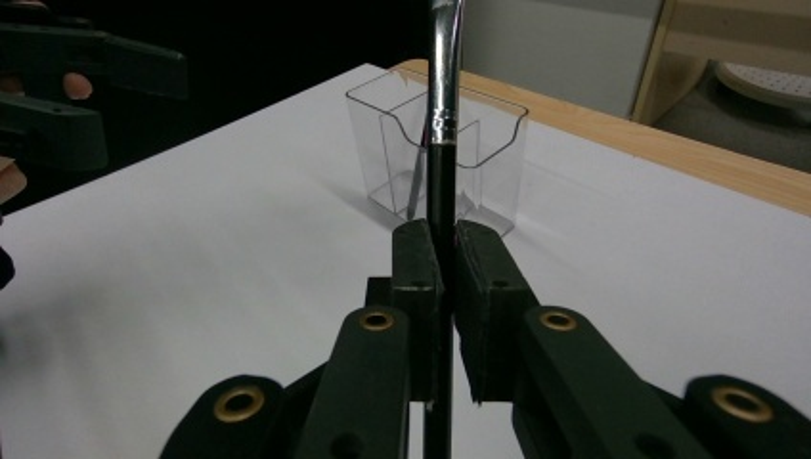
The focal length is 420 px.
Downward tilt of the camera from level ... 42°
